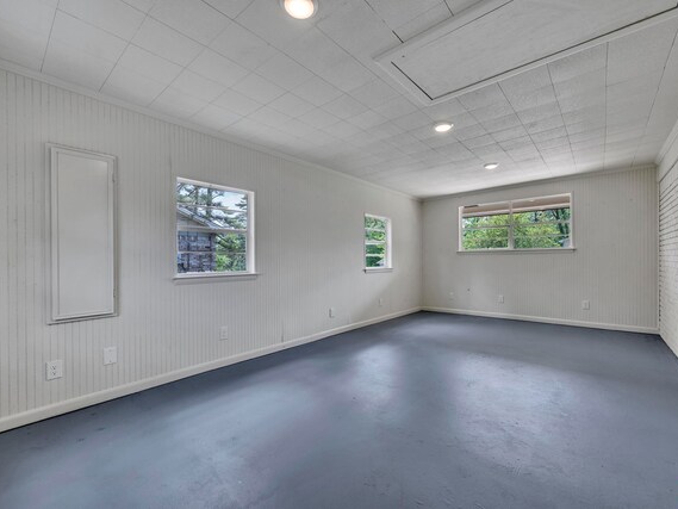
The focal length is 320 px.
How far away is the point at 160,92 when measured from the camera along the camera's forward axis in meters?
2.81

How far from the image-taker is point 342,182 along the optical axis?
536cm

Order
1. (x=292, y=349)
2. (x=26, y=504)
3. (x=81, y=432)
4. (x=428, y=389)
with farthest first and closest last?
(x=292, y=349), (x=428, y=389), (x=81, y=432), (x=26, y=504)

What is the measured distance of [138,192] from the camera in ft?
10.1

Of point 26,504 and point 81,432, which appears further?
point 81,432

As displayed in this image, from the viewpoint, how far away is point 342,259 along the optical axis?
17.5ft

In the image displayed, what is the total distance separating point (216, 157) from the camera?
12.1 ft

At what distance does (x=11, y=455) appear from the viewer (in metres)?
2.10

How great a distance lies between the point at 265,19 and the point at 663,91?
325cm

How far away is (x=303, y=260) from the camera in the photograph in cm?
466

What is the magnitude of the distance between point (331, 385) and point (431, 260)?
16.0ft

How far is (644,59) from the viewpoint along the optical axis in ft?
7.15

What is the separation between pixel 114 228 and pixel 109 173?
477mm

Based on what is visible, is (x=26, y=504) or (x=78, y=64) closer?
(x=26, y=504)

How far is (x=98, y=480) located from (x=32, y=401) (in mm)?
1208

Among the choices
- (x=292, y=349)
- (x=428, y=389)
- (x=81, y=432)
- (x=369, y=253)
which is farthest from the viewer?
(x=369, y=253)

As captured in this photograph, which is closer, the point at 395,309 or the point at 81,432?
the point at 81,432

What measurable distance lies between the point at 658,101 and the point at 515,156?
1637 millimetres

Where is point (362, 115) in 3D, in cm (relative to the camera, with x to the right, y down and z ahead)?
(24, -137, 315)

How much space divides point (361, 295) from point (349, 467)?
3911mm

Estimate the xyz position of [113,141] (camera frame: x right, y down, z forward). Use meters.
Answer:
(-1.99, -1.01, 2.94)

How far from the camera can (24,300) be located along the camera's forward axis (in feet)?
8.22

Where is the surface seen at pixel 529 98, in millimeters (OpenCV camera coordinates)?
(1684, -1374, 2754)
